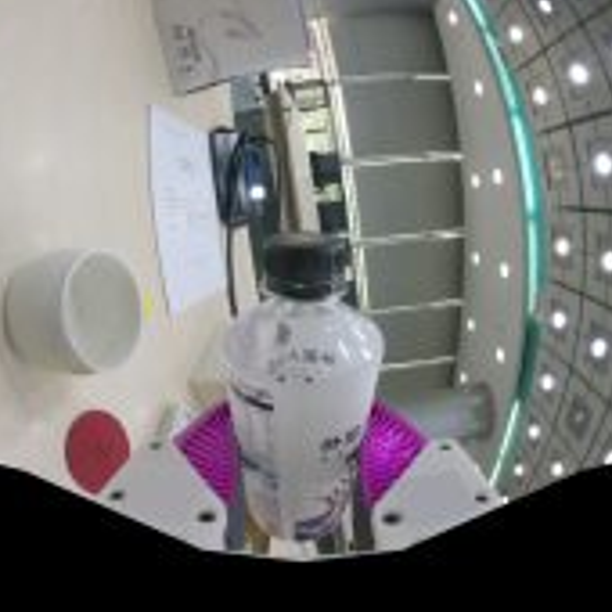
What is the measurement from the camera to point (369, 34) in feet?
11.471

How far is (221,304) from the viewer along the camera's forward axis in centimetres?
55.8

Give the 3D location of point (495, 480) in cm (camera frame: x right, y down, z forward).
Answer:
(298.1, 288.6, 370.3)

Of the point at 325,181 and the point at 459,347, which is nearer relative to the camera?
the point at 325,181

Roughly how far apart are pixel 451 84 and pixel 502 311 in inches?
141.03

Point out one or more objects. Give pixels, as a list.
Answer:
- pale bench (9, 127)
- dark cap (304, 261)

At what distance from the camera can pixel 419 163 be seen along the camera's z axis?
4509 mm

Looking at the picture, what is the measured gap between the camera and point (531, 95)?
6.218ft

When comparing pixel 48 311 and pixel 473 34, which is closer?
pixel 48 311

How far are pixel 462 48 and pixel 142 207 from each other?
482.0 centimetres

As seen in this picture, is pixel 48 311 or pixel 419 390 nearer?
pixel 48 311

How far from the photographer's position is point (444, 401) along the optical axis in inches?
173.19

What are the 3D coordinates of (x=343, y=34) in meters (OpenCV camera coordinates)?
(0.619, -4.269, 3.547)

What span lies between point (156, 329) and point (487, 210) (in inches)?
179.83

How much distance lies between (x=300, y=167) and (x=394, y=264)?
381.6cm

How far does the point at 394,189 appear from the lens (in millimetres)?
4760

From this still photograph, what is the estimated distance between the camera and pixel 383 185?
15.610 ft

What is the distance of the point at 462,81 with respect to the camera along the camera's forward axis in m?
3.242
